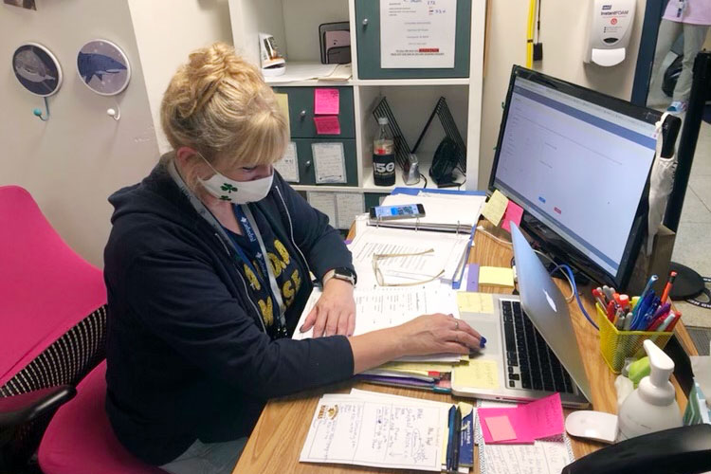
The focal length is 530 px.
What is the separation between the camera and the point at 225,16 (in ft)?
6.81

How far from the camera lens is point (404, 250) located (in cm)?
138

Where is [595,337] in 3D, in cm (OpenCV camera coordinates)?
(46, 19, 103)

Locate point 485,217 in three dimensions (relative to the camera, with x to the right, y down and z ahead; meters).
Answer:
(0.36, -0.05, 1.49)

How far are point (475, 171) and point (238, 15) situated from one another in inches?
39.6

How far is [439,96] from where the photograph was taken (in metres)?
2.22

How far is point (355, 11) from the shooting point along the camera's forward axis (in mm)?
1777

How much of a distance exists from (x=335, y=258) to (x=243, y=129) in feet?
1.42

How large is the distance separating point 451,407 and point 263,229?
59cm

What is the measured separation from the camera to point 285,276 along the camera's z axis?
49.3 inches

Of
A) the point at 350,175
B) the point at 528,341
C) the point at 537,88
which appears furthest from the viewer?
the point at 350,175

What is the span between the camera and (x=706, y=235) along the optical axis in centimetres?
274

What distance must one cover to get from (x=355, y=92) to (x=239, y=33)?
461 mm

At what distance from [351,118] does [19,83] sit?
108 cm

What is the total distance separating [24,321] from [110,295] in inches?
19.8

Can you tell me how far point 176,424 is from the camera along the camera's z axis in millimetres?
1102

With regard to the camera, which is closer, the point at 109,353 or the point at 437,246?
the point at 109,353

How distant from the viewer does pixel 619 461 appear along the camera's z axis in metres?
0.60

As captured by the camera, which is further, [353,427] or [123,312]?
[123,312]

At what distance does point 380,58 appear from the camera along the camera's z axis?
1824mm

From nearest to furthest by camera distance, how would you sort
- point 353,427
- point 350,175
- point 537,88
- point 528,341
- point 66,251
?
point 353,427
point 528,341
point 537,88
point 66,251
point 350,175

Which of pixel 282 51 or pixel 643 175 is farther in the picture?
pixel 282 51

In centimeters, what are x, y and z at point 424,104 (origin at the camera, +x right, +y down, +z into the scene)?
(29, -56, 225)
